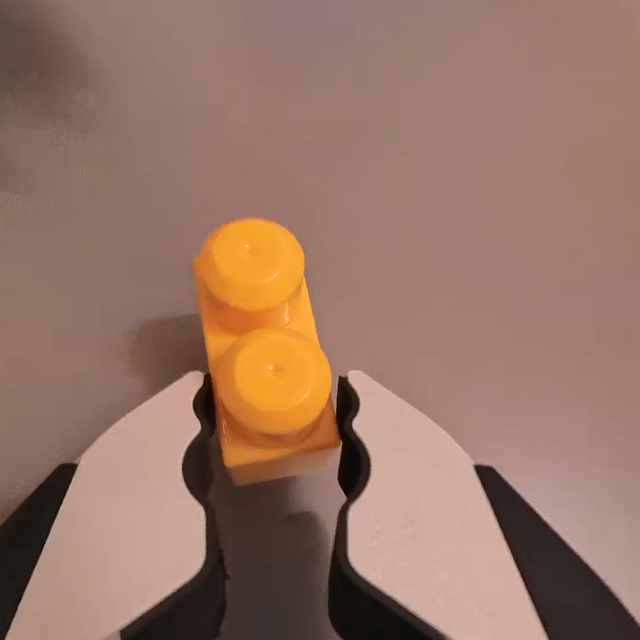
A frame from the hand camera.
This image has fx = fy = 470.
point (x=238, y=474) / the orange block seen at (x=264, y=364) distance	1.5 inches
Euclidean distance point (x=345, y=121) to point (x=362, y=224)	2.1 inches
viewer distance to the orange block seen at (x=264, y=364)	4.2 inches
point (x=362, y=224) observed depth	8.4 inches
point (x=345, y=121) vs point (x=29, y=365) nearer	Point (x=29, y=365)
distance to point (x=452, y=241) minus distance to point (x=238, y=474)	3.5 inches
